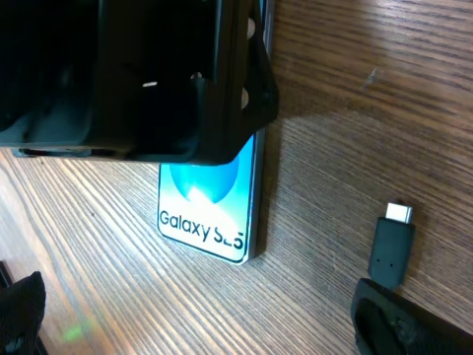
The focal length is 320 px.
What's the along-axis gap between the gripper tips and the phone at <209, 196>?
Only counting the approach direction, the phone at <209, 196> is forward of the fingertip plane by 3.1 in.

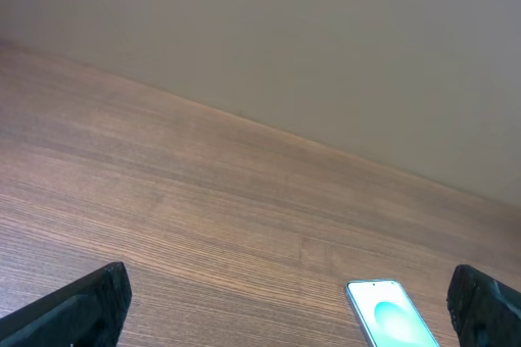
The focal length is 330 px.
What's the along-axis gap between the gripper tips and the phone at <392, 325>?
Only counting the approach direction, the phone at <392, 325> is forward of the fingertip plane by 5.7 in.

